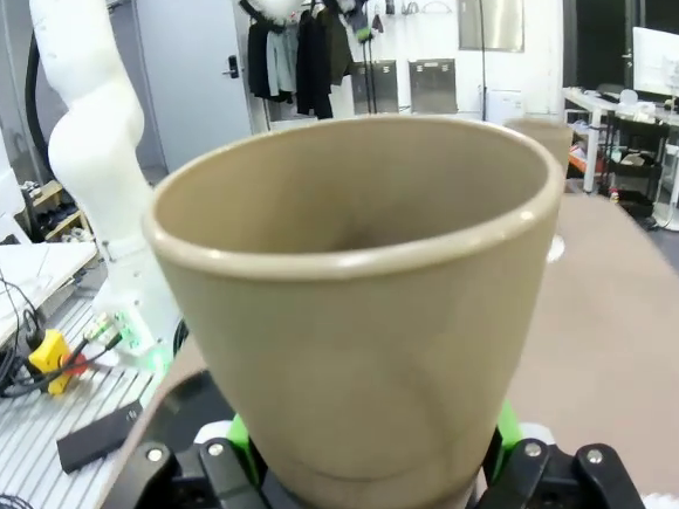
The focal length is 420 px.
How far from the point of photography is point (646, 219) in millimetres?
2268

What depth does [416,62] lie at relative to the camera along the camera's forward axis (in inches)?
138.50

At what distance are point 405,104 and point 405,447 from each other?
3.982m

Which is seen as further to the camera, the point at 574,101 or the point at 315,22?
the point at 315,22

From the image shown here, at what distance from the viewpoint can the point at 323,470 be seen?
8.1 centimetres

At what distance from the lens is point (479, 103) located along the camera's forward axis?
11.876 feet

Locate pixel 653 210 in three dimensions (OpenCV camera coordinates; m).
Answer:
(2.145, -0.331, 2.302)

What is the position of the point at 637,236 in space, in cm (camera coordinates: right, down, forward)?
(43.3, -3.0, 50.5)

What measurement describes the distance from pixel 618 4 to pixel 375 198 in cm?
463.6

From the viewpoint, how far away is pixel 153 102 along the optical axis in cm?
371.0

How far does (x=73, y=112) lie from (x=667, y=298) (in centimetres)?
75.2

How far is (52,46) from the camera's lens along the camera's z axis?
407 millimetres

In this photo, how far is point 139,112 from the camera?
22.81 inches

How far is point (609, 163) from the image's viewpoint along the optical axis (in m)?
2.222

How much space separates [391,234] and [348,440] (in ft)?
0.207

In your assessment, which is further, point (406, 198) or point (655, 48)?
point (655, 48)

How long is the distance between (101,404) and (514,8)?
4041 millimetres

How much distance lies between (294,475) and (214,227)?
0.061 meters

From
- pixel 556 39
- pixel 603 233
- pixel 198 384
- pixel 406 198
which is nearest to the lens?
pixel 406 198

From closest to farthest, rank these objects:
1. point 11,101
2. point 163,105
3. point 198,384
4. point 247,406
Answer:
point 247,406 < point 198,384 < point 11,101 < point 163,105

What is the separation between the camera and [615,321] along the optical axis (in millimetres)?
369

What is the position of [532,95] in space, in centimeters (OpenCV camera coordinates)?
(179.6, -152.1, 348.6)
